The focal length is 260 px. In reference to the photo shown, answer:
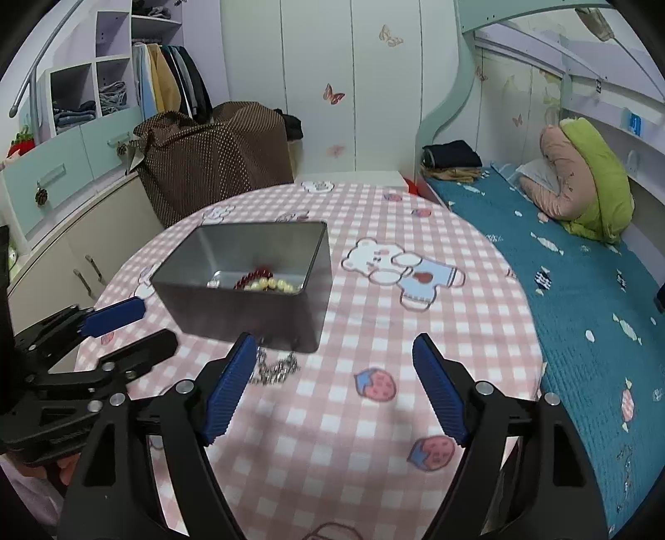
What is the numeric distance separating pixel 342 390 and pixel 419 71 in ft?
5.267

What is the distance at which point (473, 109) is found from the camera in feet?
3.833

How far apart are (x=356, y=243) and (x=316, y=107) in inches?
52.45

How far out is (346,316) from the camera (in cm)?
22.8

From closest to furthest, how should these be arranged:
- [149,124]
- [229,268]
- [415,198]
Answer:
1. [229,268]
2. [415,198]
3. [149,124]

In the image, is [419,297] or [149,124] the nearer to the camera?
[419,297]

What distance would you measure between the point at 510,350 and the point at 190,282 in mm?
313

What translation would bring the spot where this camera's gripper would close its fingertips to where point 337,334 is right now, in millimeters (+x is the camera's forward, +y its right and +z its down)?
(84, 3, 17)

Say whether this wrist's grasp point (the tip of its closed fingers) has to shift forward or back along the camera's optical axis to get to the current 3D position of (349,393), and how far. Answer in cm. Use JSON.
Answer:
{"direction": "forward", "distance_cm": 4.0}

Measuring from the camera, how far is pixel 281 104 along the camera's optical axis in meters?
1.267

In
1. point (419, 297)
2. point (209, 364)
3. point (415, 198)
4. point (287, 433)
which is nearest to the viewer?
point (209, 364)

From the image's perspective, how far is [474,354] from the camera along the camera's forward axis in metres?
0.180

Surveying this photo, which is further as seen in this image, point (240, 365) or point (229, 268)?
point (229, 268)

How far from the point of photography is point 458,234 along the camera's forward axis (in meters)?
0.320

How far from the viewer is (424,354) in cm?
10.1

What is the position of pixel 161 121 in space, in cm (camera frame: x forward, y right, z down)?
(81.1, -76.0, -66.4)

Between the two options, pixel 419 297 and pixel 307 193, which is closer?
pixel 419 297

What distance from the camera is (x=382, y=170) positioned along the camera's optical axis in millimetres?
1505

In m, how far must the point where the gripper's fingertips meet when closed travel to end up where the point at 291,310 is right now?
0.047

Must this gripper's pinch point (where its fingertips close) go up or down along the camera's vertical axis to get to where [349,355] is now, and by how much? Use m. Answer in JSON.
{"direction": "down", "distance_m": 0.031}

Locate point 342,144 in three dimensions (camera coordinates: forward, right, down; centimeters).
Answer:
(142.1, 6.2, -75.8)

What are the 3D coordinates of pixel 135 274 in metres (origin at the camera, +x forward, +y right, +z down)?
(0.304, -0.298, 0.007)

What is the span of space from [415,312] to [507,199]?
4.037 ft

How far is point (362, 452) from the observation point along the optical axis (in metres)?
0.133

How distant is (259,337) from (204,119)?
4.766 ft

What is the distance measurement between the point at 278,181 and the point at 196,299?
3.264 feet

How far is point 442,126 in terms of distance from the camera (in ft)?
4.137
